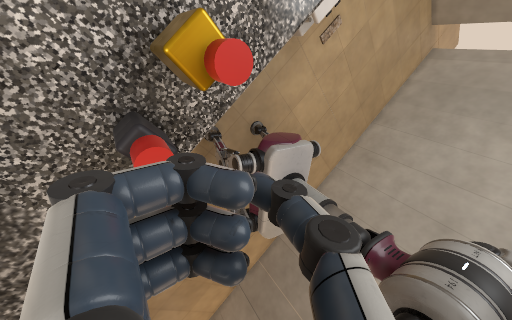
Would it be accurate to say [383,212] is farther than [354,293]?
Yes

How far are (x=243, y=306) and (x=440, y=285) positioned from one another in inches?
75.96

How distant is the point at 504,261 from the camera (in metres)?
0.553

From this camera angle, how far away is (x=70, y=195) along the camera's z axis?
0.063m

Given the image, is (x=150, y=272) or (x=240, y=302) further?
(x=240, y=302)

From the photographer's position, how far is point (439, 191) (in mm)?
1634

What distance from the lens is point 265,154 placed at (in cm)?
92.0

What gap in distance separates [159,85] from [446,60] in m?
2.866

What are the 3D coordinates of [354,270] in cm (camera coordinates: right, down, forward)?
(3.2, 3.6, 7.1)

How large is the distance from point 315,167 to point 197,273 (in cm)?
202.2

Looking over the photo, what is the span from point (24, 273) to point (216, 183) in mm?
392

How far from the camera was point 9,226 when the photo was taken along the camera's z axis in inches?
10.40

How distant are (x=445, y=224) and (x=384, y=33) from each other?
60.37 inches

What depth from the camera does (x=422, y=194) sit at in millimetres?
1683

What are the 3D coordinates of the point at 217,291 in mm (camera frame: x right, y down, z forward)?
(-353, 1206, 2006)

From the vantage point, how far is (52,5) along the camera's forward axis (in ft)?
0.693

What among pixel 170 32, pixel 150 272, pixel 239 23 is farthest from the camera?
pixel 239 23

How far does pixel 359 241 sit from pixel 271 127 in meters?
1.493

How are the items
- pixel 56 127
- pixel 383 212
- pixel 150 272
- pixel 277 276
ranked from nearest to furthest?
pixel 150 272, pixel 56 127, pixel 383 212, pixel 277 276

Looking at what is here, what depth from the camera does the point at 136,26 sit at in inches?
9.91

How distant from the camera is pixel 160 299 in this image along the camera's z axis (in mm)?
1655

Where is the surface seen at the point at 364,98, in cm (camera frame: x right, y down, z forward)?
(99.9, -56.6, 201.4)

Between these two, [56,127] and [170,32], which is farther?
[56,127]
